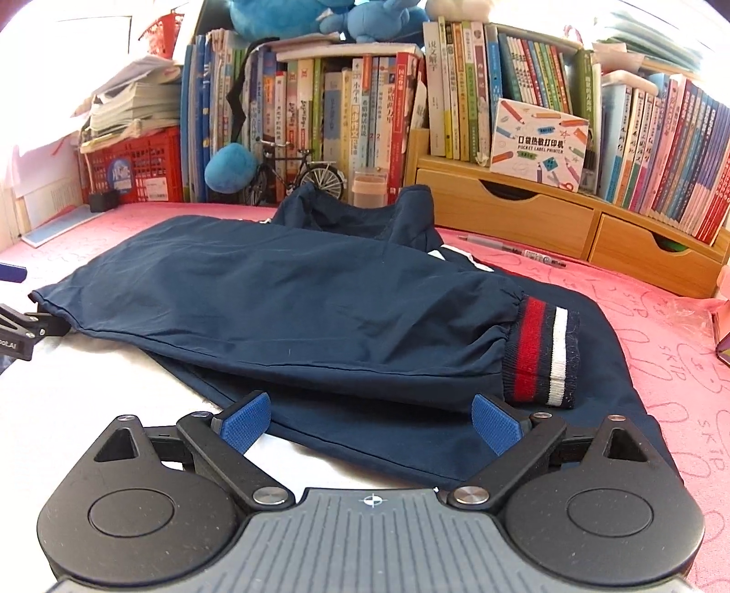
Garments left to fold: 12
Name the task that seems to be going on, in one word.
Folding
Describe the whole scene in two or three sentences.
A dark navy garment with a red and white striped cuff lies partly folded on a table with a pink and white surface. Behind it are rows of books, a wooden unit with drawers, a red basket and some blue plush toys. Black gripper fingers with blue pads are in the foreground, and part of another gripper shows at the left edge.
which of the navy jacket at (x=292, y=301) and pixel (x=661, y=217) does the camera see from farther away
Pixel (x=661, y=217) is further.
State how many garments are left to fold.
12 garments
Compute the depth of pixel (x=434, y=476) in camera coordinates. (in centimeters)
It's roughly 13.3 centimeters from the lens.
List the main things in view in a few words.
Navy garment, books, wooden drawers, red basket, plush toys, model bicycle, pen, grippers
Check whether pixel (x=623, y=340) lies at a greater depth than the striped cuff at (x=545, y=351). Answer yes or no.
yes
